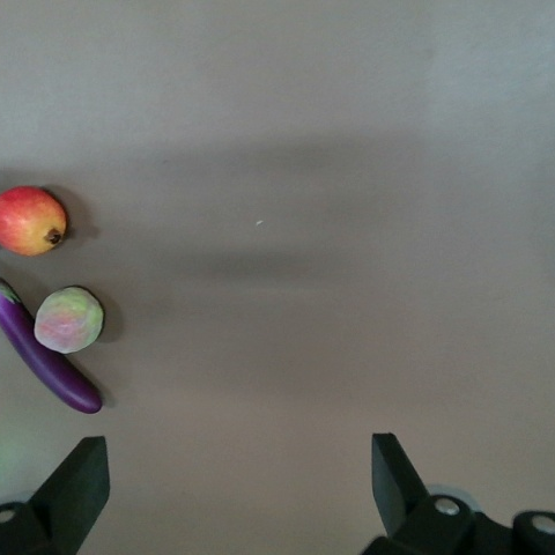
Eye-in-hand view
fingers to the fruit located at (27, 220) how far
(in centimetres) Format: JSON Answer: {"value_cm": 41.9}
